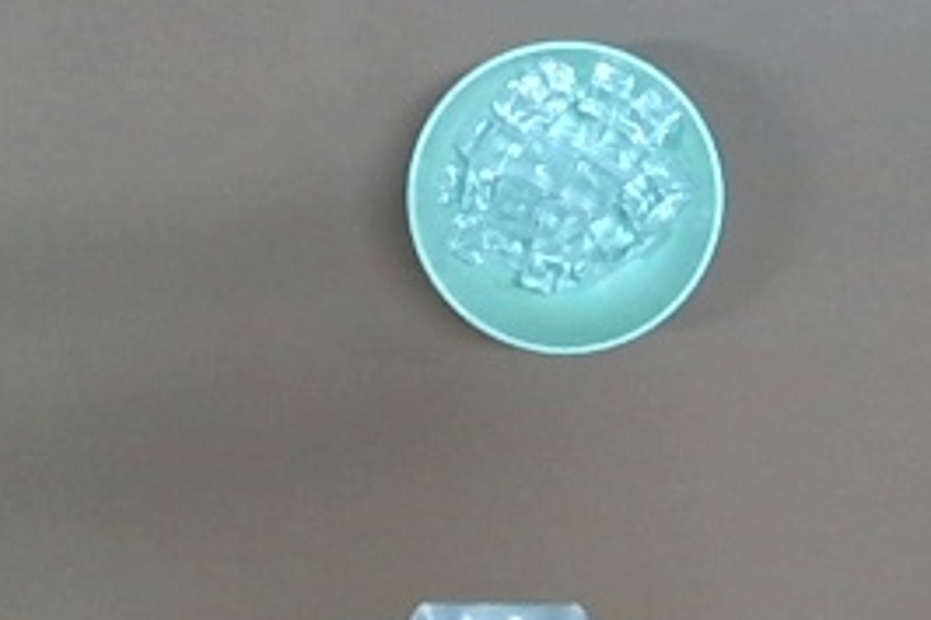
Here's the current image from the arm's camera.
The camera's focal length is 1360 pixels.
> Can you estimate how wide the pale green bowl actually is? Give it in millimeters.
Just about 136 mm.
